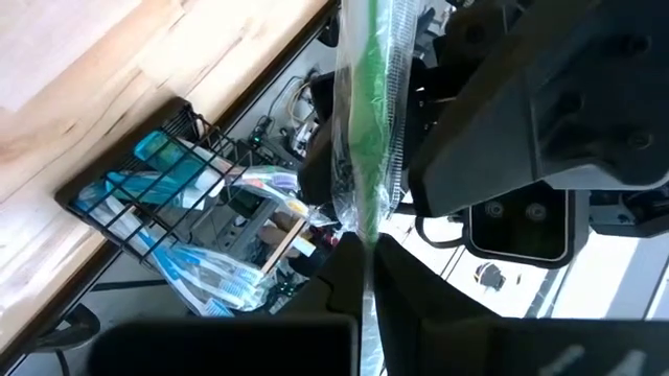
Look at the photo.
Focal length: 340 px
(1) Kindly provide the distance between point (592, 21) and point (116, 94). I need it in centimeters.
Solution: 33.3 centimeters
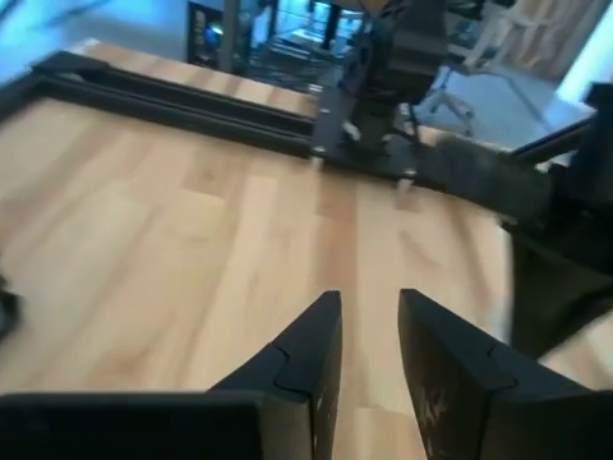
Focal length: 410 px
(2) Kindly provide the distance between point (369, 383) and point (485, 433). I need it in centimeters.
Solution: 23.6 centimeters
